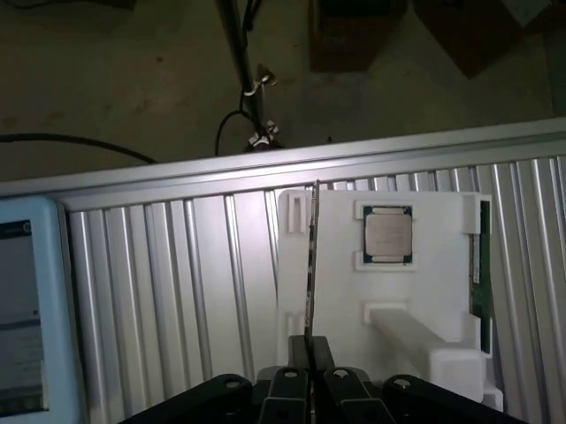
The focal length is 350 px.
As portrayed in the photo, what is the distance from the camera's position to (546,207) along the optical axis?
0.339 m

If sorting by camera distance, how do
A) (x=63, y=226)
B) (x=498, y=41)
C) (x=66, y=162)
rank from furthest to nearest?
1. (x=66, y=162)
2. (x=498, y=41)
3. (x=63, y=226)

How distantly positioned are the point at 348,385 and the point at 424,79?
1337mm

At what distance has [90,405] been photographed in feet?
1.073

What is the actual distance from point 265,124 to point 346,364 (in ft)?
1.988

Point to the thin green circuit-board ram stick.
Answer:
(311,265)

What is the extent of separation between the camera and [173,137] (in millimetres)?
1209

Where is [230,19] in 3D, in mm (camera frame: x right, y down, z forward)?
(-49, -187, 329)

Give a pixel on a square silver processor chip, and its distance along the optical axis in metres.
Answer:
(388,236), 0.316 metres

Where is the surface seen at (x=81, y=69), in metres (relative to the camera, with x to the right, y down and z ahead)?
(-0.717, -0.526, 1.232)

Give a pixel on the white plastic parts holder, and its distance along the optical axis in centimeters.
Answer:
[340,292], 32.7 centimeters

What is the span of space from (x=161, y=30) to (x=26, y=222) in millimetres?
1174

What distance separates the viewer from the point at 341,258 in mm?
328

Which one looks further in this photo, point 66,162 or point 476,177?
point 66,162

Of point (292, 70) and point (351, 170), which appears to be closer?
point (351, 170)

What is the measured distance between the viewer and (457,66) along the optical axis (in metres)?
1.234

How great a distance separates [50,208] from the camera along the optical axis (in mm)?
303

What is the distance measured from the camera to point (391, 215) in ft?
1.040

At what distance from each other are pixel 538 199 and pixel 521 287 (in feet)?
0.291

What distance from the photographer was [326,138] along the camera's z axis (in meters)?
1.206
